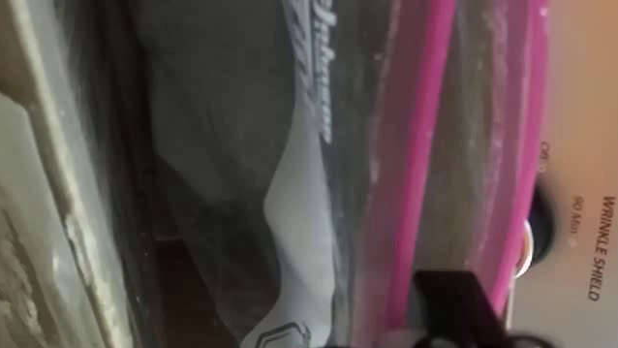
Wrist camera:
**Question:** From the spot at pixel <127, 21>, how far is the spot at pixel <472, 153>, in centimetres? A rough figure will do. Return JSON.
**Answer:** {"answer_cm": 22}

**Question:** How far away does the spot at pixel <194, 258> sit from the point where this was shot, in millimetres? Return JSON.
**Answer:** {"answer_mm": 370}

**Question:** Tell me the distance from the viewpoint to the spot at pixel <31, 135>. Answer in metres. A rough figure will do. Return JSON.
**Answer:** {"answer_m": 0.15}

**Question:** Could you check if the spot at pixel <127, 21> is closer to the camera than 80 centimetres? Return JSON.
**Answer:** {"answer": true}

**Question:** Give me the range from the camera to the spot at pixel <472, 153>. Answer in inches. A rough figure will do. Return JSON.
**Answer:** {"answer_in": 7}

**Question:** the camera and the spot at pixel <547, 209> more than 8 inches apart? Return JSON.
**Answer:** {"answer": true}

